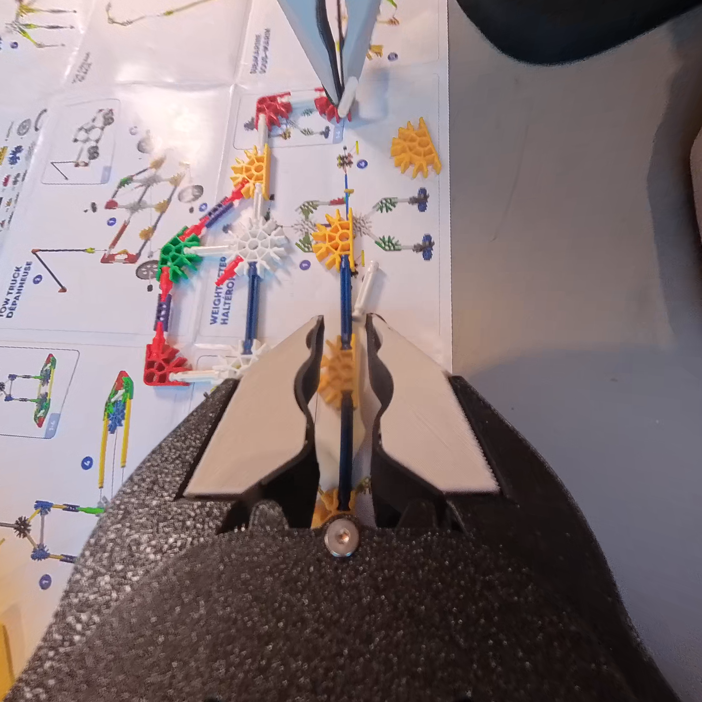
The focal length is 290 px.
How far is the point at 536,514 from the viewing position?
0.195 feet

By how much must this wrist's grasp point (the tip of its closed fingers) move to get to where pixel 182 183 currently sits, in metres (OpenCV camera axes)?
(-0.112, -0.097, 0.043)

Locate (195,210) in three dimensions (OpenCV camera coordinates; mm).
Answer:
(-100, -90, 190)

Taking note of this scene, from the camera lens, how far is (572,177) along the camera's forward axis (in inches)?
6.43

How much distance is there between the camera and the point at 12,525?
0.156 meters

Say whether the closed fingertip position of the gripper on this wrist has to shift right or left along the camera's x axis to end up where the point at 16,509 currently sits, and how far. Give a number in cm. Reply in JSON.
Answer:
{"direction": "left", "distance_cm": 18.0}

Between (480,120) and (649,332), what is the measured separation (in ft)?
0.495

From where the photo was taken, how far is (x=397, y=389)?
0.299 feet

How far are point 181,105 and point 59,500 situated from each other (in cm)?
26.3

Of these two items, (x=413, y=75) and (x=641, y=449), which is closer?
(x=641, y=449)

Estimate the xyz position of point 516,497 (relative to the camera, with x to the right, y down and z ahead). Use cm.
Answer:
(3.5, 3.1, 6.2)

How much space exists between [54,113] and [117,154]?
7.4 cm

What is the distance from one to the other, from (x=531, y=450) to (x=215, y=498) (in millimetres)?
74

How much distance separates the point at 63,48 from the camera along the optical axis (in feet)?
0.776

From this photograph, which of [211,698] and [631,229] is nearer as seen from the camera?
[211,698]

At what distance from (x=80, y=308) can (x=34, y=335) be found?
0.032m

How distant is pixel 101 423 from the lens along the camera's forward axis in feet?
0.538

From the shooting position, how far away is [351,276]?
6.59 inches

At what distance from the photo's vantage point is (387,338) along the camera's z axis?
11.6 centimetres

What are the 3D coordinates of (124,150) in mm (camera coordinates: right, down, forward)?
(-160, -141, 207)

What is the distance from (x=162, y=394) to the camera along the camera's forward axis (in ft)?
0.539

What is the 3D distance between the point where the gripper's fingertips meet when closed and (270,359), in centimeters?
5.9

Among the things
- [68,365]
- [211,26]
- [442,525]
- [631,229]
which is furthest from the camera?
[211,26]

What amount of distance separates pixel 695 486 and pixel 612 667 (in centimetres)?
14.3

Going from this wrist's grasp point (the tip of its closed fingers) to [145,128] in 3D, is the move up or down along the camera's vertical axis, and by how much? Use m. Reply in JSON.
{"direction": "up", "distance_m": 0.144}

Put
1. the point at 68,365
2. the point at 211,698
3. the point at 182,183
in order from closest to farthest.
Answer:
the point at 211,698, the point at 68,365, the point at 182,183

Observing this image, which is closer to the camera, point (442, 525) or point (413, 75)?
point (442, 525)
